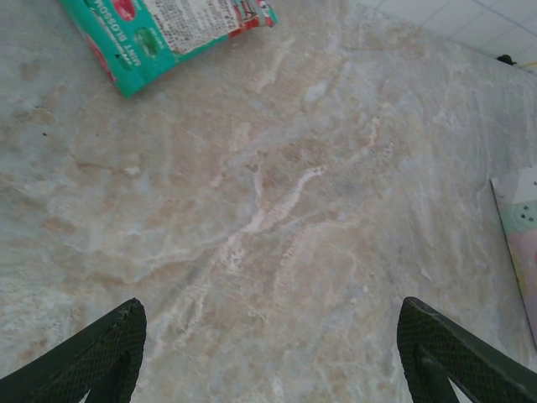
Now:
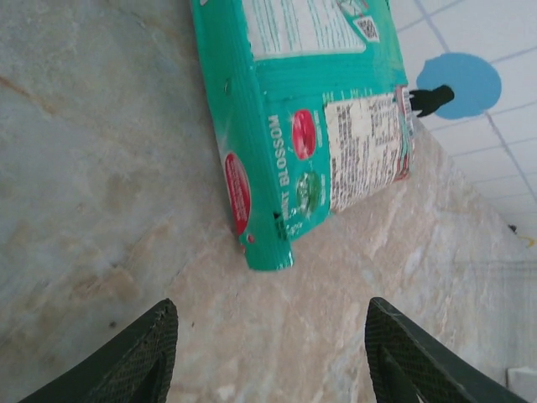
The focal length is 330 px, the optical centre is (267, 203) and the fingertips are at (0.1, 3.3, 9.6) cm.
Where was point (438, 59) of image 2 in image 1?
out of view
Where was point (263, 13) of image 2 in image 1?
out of view
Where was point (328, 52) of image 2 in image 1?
out of view
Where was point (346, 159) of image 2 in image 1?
[168, 13]
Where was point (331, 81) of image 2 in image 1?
out of view
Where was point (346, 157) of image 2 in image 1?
[167, 12]
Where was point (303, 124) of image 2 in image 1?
out of view
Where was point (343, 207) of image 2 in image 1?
[189, 49]
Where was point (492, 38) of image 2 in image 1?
out of view
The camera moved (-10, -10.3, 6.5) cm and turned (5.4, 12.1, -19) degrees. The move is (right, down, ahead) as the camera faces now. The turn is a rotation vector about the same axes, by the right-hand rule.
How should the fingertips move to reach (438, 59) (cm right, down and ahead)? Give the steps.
Match in image 1: out of view, so can't triangulate
Estimated depth ~ 25.1 cm
Right of the camera ~ 13.2 cm
Down from the camera ~ -11.1 cm
From the fingertips = (right, down, depth) - fingertips = (13.2, -11.1, 25.1) - (0.1, 3.3, 9.6) = (13.1, -14.4, 15.5) cm
Between the fingers? no
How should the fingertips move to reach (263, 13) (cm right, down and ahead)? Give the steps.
Match in image 1: out of view, so can't triangulate
Estimated depth ~ 11.4 cm
Right of the camera = (x - centre x) * depth / focal length = (263 - 267) * 11.4 / 330 = -0.1 cm
Down from the camera = (y - centre y) * depth / focal length = (13 - 203) * 11.4 / 330 = -6.6 cm
From the fingertips = (right, down, depth) - fingertips = (-0.1, -6.6, 11.4) - (0.1, 3.3, 9.6) = (-0.2, -9.9, 1.8) cm
Between the fingers? no
